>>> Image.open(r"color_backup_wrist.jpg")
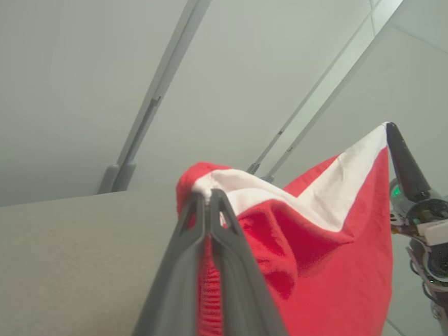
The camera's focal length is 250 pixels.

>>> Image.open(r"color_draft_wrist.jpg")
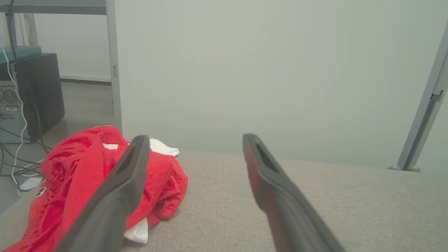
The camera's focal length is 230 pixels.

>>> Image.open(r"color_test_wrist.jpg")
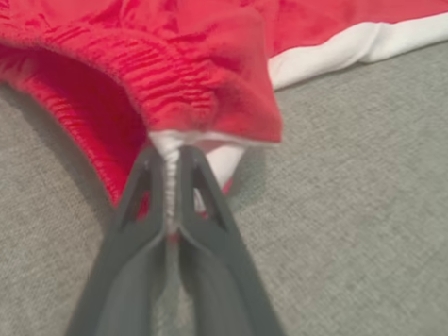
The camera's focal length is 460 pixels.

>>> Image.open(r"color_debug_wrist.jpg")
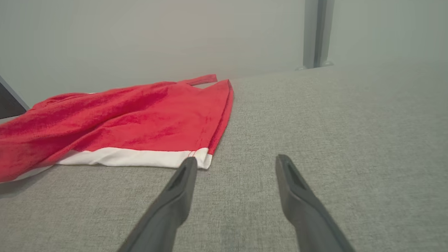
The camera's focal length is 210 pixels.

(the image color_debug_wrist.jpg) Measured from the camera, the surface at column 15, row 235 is 160mm away.
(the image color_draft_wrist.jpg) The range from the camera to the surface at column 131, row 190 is 76mm.
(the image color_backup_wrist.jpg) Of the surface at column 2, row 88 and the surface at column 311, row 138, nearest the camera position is the surface at column 2, row 88.
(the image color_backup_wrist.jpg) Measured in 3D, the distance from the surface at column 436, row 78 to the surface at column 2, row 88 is 1348mm.
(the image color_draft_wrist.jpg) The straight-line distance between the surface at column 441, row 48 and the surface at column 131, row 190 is 917mm.
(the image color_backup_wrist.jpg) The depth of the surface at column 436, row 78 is 980mm.
